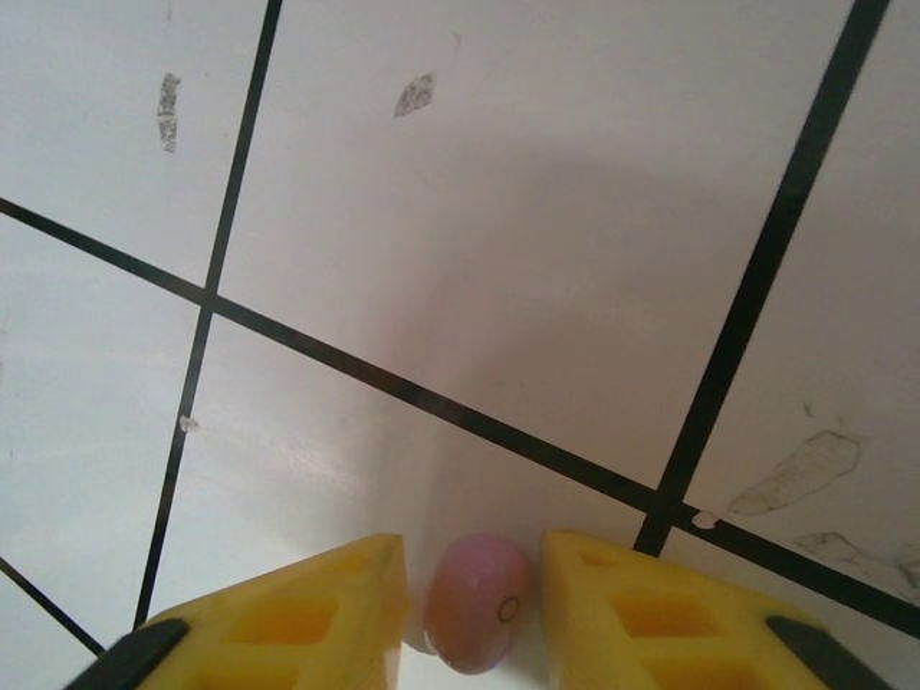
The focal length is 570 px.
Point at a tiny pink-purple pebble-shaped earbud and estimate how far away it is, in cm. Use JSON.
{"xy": [479, 621], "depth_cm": 8.3}
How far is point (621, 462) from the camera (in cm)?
8.8
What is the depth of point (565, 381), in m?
0.091
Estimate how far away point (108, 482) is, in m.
0.142
